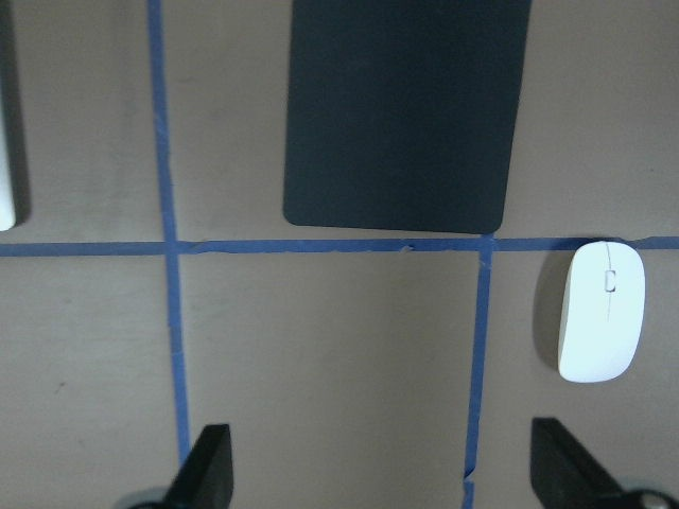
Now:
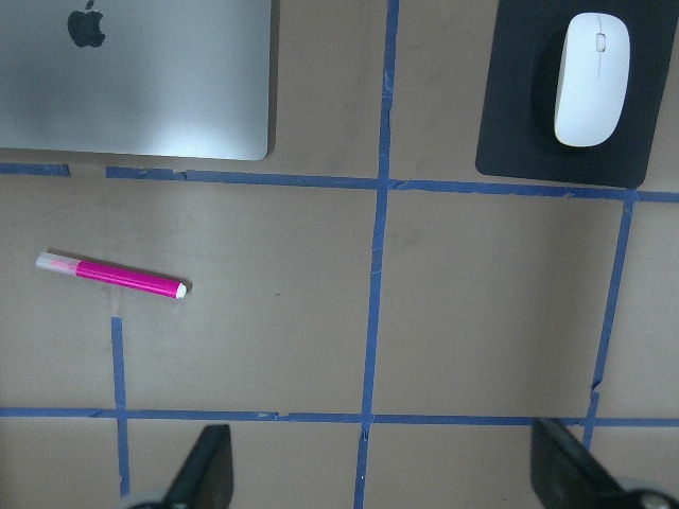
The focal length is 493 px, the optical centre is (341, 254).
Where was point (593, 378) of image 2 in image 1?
[465, 463]
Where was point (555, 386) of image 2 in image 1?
[419, 476]
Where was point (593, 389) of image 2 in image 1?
[466, 478]
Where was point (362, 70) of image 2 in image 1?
[125, 111]
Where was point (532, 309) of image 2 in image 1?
[378, 386]
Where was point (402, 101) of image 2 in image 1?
[181, 146]
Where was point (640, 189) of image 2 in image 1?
[498, 236]
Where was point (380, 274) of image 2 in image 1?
[183, 355]
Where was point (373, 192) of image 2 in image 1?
[160, 258]
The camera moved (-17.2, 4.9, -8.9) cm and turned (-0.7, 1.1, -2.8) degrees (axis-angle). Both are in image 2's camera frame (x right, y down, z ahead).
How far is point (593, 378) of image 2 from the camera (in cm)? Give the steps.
Same point in image 1: (465, 463)
Lens distortion: small
With the camera's turn undone = (465, 463) rotated by (0.7, -1.1, 2.8) degrees = (444, 461)
Parallax in x = 444 − 593 = -149 px
Pixels from centre = 444 − 341 = 103 px
Depth = (focal length × move right − pixels from centre × move ahead) / parallax = (493 × (-17.2) − 103 × (-8.9)) / (-149) = (-8479.6 − (-916.7)) / (-149) = -7562.9 / (-149) = 50.8 cm
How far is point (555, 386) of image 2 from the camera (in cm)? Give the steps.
Same point in image 1: (419, 476)
Lens distortion: small
With the camera's turn undone = (419, 476) rotated by (0.7, -1.1, 2.8) degrees = (398, 472)
Parallax in x = 398 − 555 = -157 px
Pixels from centre = 398 − 341 = 57 px
Depth = (focal length × move right − pixels from centre × move ahead) / parallax = (493 × (-17.2) − 57 × (-8.9)) / (-157) = (-8479.6 − (-507.3)) / (-157) = -7972.3 / (-157) = 50.8 cm
